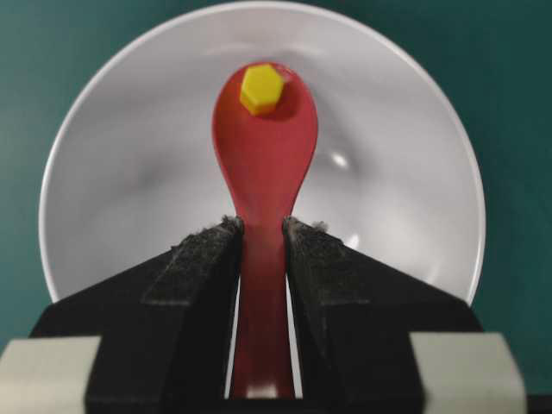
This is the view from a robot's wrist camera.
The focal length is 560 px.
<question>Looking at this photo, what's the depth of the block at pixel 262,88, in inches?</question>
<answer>The camera is 7.3in from the block at pixel 262,88.</answer>
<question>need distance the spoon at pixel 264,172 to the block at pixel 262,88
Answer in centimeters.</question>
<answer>Roughly 2.9cm.</answer>
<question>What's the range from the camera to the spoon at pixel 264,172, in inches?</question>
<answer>Estimated at 7.0in.</answer>
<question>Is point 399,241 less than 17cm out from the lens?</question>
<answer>No.</answer>
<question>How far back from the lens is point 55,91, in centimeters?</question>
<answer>Roughly 26.0cm from the viewpoint.</answer>
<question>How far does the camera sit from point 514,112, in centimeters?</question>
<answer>About 26.6cm.</answer>
